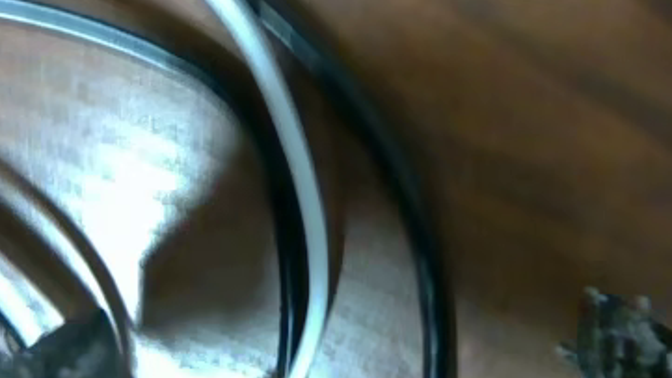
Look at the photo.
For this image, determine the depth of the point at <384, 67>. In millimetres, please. The camera is 90 mm from the point at <384, 67>.
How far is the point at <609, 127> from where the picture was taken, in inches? Estimated at 3.5 in.
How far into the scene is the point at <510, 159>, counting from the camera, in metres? Looks like 0.092 m.
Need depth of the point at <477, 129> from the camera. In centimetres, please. Its depth is about 9.1 cm.
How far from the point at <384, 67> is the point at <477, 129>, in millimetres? They're about 17 mm apart.
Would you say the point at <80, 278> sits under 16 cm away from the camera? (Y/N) Y
